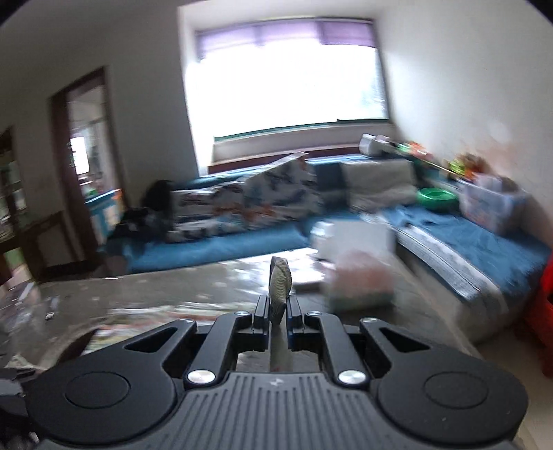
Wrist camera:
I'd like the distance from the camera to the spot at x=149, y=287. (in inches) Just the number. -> 22.6
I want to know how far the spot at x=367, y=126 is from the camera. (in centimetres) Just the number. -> 254.0
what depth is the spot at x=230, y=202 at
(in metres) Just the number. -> 1.932
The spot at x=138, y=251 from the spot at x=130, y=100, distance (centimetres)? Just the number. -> 139.9
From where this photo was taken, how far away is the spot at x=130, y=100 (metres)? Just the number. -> 1.787
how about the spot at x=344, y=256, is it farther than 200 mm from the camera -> yes
